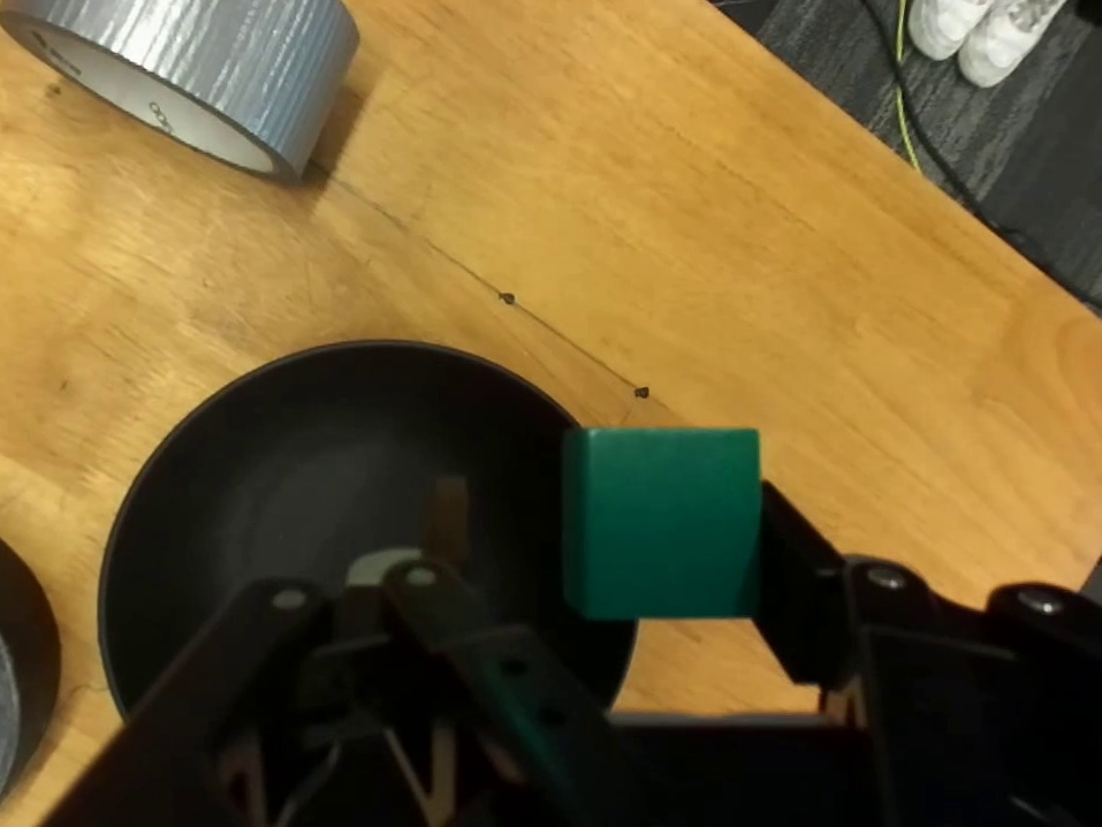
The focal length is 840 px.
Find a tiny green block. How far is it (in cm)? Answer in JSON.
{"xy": [663, 494], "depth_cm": 15.6}
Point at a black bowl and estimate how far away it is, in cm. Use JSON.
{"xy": [286, 485], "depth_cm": 31.5}
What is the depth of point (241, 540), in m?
0.312
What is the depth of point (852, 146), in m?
0.354
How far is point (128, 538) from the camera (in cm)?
25.4
